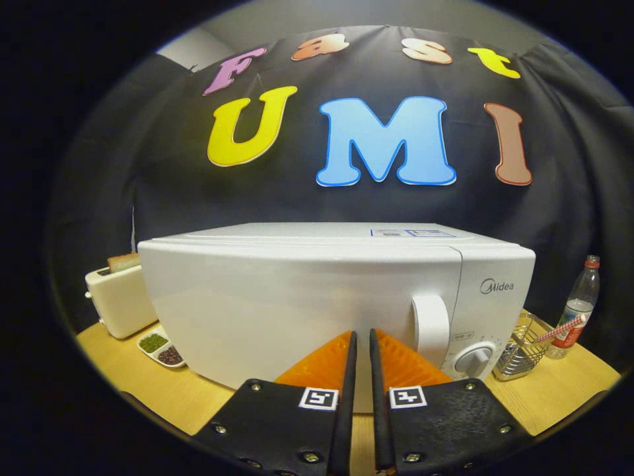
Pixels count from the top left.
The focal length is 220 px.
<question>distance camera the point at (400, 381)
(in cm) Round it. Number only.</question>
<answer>7</answer>
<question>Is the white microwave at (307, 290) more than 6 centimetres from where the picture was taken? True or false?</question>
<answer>true</answer>
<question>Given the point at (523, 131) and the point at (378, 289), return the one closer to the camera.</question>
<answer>point at (378, 289)</answer>
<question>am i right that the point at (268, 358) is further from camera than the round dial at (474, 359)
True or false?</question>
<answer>true</answer>
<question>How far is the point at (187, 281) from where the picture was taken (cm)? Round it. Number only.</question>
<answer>17</answer>
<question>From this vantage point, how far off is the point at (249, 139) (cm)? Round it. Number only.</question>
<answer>55</answer>
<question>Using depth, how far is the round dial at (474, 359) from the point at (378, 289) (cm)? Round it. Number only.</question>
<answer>12</answer>
